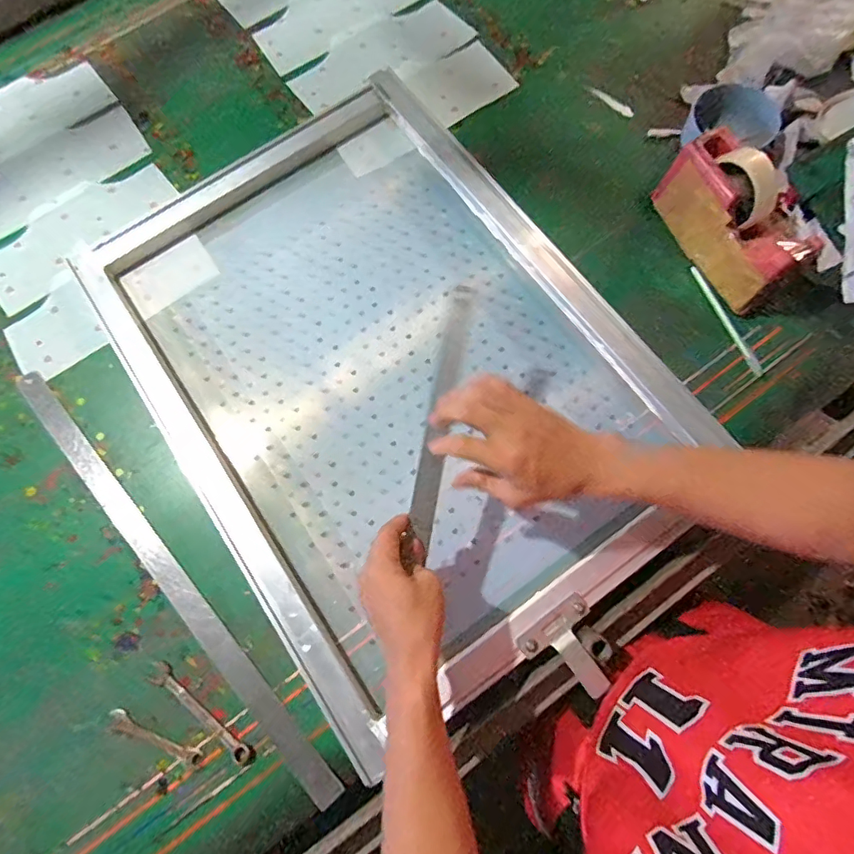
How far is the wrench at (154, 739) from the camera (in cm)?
53.9
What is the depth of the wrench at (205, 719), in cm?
54.2
